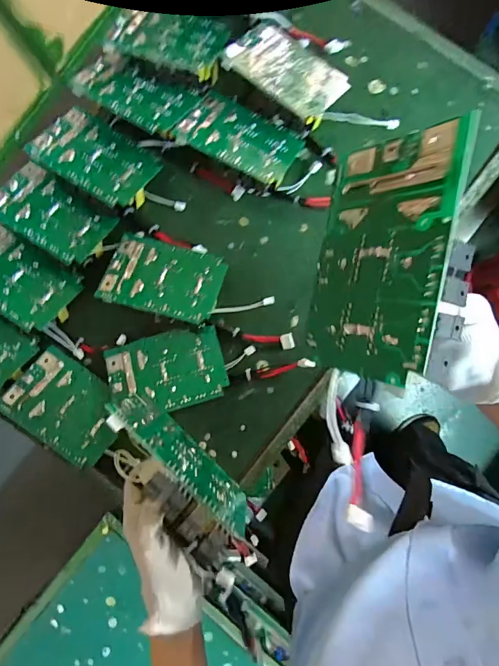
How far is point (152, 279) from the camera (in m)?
0.58
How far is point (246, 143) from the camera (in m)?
0.58
